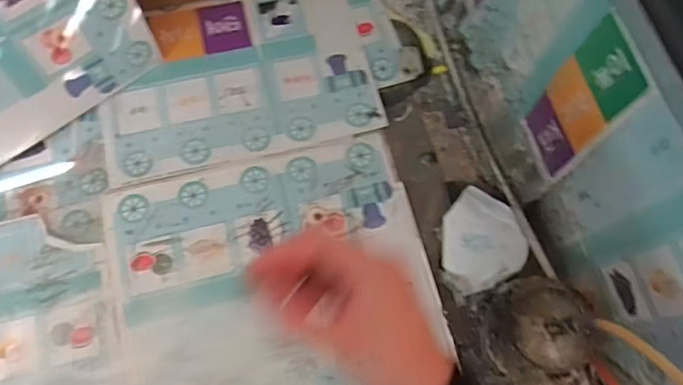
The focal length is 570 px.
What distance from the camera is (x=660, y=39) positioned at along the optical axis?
1.547 feet

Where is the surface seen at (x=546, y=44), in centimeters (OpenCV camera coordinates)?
(23.3, -16.7, 64.1)

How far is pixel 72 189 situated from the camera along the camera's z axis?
765 mm

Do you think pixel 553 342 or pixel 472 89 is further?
pixel 472 89

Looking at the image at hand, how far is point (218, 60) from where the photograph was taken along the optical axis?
0.835 m

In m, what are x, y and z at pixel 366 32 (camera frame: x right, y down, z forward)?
(0.037, -0.241, 0.856)

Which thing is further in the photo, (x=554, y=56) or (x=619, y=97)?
(x=554, y=56)

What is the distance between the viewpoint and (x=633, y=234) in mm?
576

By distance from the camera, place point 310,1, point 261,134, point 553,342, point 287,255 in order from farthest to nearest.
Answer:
point 310,1 → point 261,134 → point 553,342 → point 287,255

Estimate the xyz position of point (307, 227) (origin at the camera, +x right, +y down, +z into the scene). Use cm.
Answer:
(-4.5, 4.6, 75.4)

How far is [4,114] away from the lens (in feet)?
2.373

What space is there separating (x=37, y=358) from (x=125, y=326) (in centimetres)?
11.0

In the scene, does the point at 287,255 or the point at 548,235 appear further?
the point at 548,235

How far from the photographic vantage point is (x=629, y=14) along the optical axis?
500 millimetres

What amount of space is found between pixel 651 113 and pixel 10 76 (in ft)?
2.342

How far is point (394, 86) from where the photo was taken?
0.821 m

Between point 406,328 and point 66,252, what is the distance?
55.1cm

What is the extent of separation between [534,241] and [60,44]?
650mm

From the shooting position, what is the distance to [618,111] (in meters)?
0.542

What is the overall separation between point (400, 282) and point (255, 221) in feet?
1.400

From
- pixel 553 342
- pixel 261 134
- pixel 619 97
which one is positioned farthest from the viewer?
pixel 261 134

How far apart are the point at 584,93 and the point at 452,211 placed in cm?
23.1

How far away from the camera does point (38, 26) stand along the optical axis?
0.683 meters
